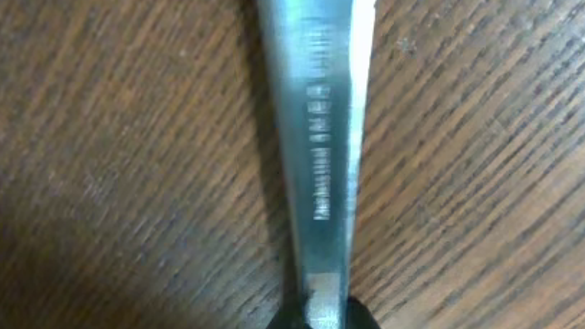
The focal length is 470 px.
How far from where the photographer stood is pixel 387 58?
72mm

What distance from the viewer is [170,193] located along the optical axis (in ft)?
0.283

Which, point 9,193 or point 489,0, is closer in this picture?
point 489,0

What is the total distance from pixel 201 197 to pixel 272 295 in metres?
0.025

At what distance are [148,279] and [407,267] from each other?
5.1cm

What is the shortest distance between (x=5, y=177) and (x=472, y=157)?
0.084 m

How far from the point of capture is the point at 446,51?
71mm

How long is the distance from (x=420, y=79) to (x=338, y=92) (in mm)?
13

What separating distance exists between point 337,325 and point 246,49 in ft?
0.181

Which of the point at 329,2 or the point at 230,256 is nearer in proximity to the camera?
the point at 329,2

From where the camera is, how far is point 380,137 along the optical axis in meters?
0.078

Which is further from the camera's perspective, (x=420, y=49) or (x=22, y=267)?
(x=22, y=267)

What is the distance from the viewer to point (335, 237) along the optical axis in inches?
3.32

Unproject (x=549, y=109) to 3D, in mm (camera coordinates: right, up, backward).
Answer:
(42, 9, -73)

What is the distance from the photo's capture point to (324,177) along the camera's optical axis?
3.14 inches

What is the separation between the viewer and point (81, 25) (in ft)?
0.246

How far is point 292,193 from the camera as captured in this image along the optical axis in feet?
0.268

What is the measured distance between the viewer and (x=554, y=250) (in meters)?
0.084

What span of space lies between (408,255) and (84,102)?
0.064 meters

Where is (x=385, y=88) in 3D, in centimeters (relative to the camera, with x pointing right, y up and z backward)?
(1.5, 1.2, -7.5)

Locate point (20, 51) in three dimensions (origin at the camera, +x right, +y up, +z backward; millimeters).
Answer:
(-44, 18, -78)
